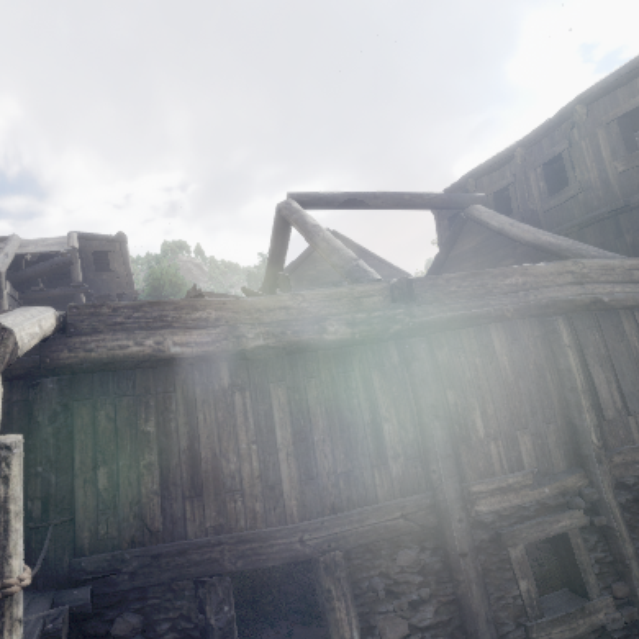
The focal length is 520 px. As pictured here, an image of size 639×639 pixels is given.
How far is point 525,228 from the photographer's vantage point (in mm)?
11566

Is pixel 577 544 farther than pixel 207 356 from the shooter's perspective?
Yes

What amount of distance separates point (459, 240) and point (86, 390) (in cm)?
1064

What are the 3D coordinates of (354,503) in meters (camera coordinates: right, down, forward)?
(0.42, 2.33, 6.81)

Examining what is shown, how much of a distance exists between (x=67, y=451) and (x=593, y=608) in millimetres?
7049

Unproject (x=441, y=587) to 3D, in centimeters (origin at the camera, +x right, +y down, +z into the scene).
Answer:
(151, 337, 691)

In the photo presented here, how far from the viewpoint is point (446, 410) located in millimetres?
7406

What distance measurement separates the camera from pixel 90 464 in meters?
5.93

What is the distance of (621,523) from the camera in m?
7.78

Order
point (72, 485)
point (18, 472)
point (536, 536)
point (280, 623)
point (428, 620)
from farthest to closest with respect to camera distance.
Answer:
1. point (280, 623)
2. point (536, 536)
3. point (428, 620)
4. point (72, 485)
5. point (18, 472)

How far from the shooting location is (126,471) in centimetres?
605

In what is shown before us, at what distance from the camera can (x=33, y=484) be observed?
5.69 metres

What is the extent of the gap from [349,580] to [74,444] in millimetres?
3681

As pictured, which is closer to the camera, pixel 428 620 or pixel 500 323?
pixel 428 620

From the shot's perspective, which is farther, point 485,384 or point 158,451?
point 485,384

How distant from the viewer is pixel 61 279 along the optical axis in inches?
1152

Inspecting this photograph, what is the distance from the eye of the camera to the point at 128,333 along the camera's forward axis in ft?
20.7

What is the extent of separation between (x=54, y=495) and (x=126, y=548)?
1005 millimetres

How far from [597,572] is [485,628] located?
191 centimetres

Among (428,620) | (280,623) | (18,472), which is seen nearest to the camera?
(18,472)

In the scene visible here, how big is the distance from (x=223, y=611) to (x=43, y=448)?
275 cm

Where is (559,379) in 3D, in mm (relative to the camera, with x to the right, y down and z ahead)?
(3505, 869, 8088)

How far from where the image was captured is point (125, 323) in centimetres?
633
